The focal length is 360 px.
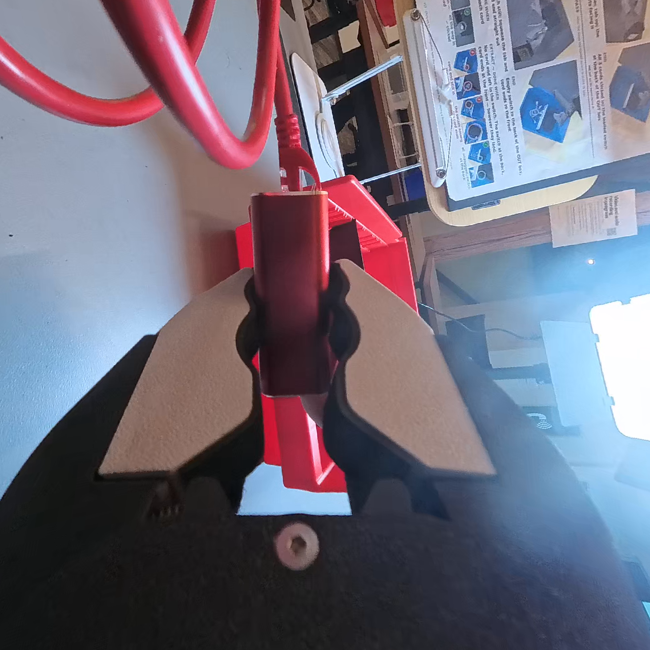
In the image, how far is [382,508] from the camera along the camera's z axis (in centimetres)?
6.0

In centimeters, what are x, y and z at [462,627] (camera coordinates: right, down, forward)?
(1.6, 3.5, 4.7)

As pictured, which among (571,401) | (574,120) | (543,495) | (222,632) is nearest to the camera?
(222,632)

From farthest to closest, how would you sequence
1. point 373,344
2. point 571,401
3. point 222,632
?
point 571,401 → point 373,344 → point 222,632

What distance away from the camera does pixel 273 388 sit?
0.117 m

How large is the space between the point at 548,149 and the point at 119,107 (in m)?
0.566

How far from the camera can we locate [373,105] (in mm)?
1561

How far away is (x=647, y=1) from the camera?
45.4cm

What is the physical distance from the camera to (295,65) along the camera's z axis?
461 mm

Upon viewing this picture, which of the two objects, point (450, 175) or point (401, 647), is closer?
point (401, 647)

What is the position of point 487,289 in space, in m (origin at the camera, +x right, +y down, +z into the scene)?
(1.543, -0.364, 3.562)

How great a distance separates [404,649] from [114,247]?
0.192 metres

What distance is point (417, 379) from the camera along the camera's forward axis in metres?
0.084

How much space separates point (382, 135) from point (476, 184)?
121.1cm

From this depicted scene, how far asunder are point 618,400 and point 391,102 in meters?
1.623

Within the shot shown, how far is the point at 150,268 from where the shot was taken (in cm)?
19.7

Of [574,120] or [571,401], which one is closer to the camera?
[574,120]

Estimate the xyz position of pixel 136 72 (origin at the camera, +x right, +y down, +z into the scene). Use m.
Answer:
(-0.116, -0.156, 0.199)

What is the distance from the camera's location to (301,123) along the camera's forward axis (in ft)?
1.524

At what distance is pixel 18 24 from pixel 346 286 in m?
0.188

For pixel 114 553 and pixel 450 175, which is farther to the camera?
pixel 450 175

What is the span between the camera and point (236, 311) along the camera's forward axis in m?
0.100

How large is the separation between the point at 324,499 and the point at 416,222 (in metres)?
1.894
